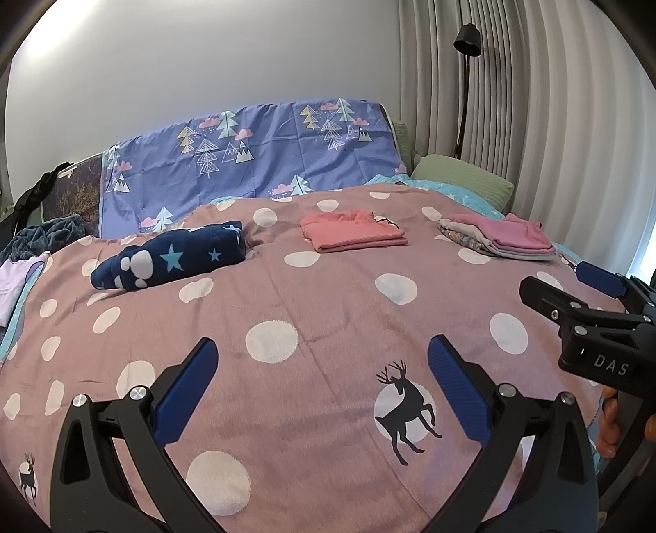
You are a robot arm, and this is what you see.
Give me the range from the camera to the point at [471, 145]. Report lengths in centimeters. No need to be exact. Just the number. 102
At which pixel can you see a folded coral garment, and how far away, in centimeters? [352, 235], 51 centimeters
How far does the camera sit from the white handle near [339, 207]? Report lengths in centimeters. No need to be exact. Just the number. not in frame
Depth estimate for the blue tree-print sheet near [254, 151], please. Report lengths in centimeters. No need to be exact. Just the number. 100
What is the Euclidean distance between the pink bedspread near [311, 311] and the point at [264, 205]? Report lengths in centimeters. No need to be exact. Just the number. 49
